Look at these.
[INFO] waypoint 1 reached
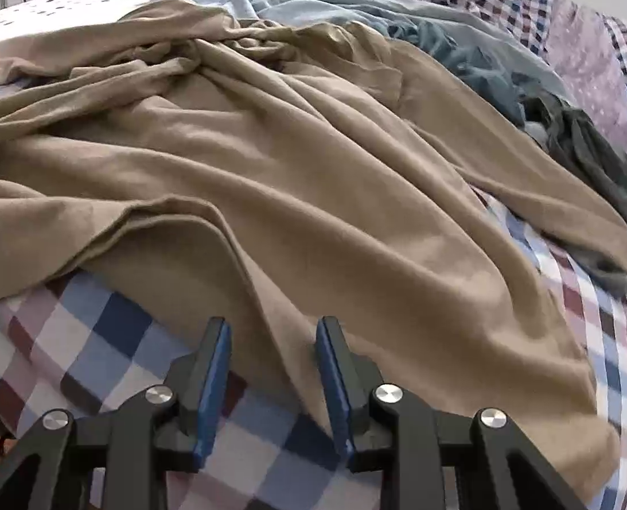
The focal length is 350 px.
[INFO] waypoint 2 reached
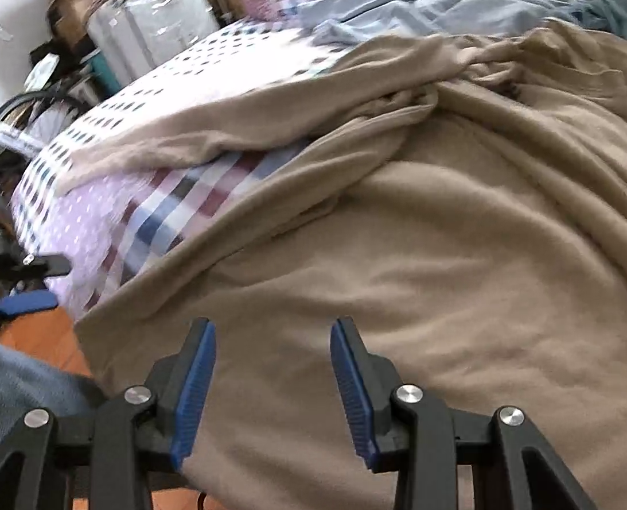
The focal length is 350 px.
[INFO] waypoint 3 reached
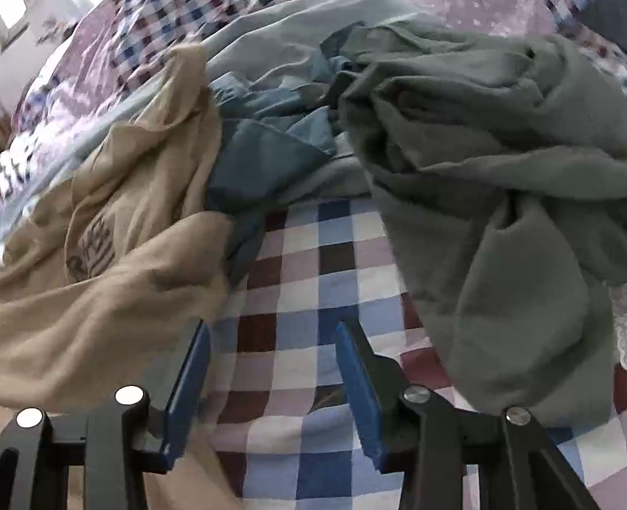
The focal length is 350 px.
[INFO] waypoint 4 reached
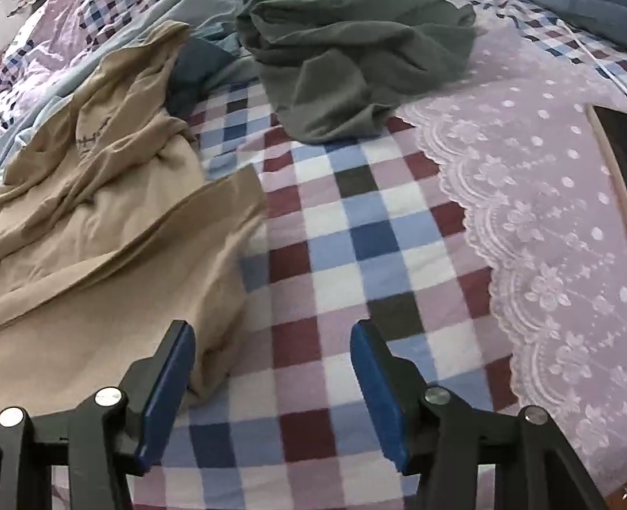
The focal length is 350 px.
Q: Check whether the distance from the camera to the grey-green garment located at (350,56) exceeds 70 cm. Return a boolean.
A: False
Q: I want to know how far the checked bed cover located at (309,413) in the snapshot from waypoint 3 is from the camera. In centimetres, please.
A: 16.4 cm.
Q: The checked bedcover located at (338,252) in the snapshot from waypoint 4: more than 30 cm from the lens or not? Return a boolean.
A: False
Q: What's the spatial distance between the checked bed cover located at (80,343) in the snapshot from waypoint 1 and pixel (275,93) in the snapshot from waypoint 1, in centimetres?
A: 19.0 cm.
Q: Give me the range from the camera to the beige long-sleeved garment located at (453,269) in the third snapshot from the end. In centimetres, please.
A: 16.9 cm.
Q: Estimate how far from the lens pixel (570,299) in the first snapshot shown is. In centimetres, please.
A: 21.1 cm.
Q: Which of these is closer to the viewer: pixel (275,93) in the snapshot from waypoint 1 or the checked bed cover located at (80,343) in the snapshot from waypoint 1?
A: The checked bed cover located at (80,343) in the snapshot from waypoint 1.
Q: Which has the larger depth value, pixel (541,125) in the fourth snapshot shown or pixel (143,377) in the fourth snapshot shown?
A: Pixel (541,125) in the fourth snapshot shown.
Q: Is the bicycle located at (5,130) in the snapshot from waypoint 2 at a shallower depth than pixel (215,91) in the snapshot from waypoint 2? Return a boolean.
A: False
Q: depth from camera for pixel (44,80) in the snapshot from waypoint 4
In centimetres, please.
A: 61.4 cm.
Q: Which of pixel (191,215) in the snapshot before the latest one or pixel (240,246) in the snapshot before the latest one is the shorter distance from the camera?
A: Pixel (191,215) in the snapshot before the latest one.
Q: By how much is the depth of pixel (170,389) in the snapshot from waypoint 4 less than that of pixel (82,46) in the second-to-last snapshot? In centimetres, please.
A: 52.8 cm.
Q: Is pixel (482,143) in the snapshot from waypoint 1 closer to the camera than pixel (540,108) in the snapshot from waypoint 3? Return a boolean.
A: False
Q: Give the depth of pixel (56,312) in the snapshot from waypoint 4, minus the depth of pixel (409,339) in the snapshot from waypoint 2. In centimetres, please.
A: 5.3 cm.
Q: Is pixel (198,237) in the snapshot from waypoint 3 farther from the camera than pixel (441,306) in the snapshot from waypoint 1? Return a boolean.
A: True
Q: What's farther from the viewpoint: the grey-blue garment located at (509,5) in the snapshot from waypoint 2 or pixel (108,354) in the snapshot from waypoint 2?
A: The grey-blue garment located at (509,5) in the snapshot from waypoint 2.
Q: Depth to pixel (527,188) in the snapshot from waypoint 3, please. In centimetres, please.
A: 14.9 cm.
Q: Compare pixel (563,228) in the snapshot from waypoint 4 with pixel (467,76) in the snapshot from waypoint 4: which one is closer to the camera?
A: Pixel (563,228) in the snapshot from waypoint 4.
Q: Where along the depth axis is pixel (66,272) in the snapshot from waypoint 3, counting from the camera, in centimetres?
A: 25.7 cm.
